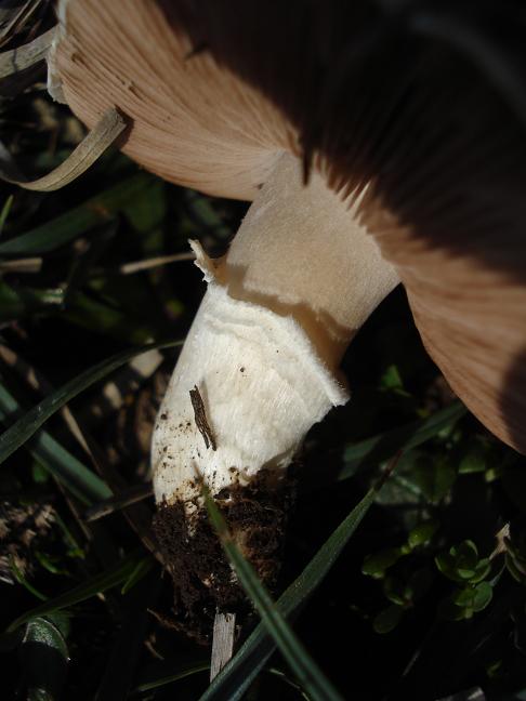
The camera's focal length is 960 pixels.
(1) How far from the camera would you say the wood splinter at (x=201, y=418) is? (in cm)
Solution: 13.0 cm
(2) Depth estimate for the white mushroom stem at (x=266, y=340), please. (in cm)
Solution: 12.5 cm
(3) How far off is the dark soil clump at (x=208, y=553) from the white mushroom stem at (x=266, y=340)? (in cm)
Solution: 3.1 cm
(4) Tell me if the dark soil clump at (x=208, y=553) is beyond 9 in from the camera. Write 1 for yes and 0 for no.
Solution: 0
